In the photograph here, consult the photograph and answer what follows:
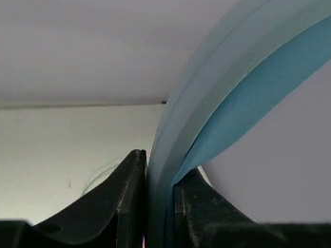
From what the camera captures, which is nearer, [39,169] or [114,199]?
[114,199]

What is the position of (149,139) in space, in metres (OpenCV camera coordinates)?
(-0.043, 0.042, 1.034)

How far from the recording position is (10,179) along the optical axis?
703 mm

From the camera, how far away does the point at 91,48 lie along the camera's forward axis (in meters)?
0.76

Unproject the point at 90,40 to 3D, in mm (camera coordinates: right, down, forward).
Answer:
(-151, -167, 742)

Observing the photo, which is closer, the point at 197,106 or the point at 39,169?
the point at 197,106

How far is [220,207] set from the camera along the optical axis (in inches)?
3.45

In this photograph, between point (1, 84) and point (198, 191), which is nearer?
point (198, 191)

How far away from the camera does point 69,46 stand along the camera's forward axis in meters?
0.73

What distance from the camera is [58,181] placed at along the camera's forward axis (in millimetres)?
765

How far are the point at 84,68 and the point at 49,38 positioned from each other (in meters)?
0.14

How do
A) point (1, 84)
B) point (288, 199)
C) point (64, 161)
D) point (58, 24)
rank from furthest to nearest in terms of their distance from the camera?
point (288, 199) > point (64, 161) > point (1, 84) > point (58, 24)

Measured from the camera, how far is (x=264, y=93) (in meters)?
0.11

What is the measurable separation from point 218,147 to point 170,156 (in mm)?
16

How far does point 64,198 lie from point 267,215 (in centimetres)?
54.7

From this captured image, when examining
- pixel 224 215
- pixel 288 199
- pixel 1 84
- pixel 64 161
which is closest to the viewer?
pixel 224 215

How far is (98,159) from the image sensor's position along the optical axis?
2.853ft

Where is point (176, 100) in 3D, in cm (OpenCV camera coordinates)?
(0.3, -0.7, 10.9)

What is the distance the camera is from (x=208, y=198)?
94 mm

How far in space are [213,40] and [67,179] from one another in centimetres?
72.6

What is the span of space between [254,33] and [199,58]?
1.9 cm

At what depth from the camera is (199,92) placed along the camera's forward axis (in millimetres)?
100
